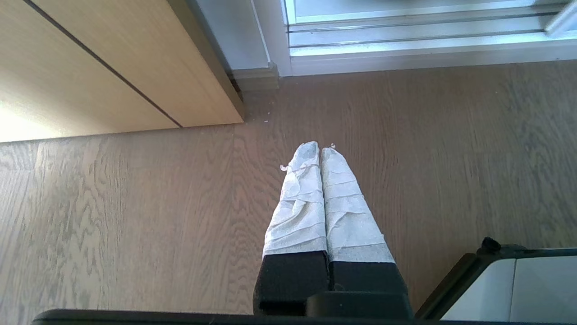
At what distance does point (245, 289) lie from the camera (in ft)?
2.151

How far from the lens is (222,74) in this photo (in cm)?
56.6

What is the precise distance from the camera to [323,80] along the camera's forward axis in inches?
30.28

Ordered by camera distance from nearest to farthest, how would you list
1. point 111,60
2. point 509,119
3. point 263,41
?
point 111,60
point 263,41
point 509,119

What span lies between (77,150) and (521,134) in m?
1.106

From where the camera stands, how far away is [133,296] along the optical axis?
674 millimetres

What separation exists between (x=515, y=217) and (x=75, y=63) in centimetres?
89.9

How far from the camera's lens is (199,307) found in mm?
653

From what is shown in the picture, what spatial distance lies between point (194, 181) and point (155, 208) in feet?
0.379

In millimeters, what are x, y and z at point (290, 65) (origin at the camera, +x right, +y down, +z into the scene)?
(3, -251, 735)

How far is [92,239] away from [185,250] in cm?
24.0

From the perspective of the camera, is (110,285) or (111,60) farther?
(110,285)

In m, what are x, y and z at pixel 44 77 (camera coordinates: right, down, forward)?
(-0.418, -0.151, 0.501)

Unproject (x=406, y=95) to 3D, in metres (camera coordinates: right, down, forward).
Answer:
(0.294, -0.177, 0.738)

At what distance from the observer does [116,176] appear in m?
0.746

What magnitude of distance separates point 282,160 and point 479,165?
459mm

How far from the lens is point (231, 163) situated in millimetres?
730

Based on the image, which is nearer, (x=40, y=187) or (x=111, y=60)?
(x=111, y=60)

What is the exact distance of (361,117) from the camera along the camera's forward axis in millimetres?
734

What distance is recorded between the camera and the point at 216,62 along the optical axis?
1.766ft

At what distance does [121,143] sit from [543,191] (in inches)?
39.98

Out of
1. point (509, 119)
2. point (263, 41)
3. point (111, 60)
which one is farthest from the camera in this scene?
point (509, 119)

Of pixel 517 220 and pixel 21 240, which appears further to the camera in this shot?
pixel 21 240
